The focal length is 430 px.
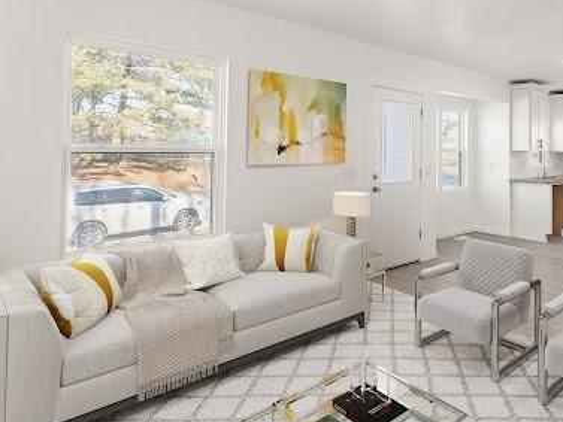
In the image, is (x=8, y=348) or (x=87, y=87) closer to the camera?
(x=8, y=348)

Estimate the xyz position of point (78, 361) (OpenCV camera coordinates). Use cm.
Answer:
(-95, 70, 228)

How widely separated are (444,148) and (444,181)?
1.72 ft

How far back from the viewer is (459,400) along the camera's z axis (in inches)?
98.3

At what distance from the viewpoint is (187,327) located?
8.50 ft

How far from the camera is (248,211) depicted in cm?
383

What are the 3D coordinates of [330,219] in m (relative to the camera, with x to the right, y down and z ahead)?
(0.51, 0.07, 4.31)

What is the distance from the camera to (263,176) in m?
3.89

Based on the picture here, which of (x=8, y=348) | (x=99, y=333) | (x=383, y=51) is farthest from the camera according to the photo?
(x=383, y=51)

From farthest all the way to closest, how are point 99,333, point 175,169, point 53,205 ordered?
point 175,169 > point 53,205 > point 99,333

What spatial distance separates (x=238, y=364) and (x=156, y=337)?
0.62 metres

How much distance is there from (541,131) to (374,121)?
12.9 feet

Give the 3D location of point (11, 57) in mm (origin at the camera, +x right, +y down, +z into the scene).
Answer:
(-1623, -948, 2735)

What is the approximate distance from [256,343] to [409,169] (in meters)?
3.15

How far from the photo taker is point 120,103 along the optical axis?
10.5 feet

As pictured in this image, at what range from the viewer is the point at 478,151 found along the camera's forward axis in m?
7.10

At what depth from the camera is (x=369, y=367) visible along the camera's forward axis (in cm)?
246

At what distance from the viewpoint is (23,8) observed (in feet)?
8.94

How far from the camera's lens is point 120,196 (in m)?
3.31

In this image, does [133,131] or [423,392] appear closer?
[423,392]

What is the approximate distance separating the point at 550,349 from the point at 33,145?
3.25 meters

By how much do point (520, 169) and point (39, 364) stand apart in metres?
7.30

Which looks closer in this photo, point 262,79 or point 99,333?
point 99,333
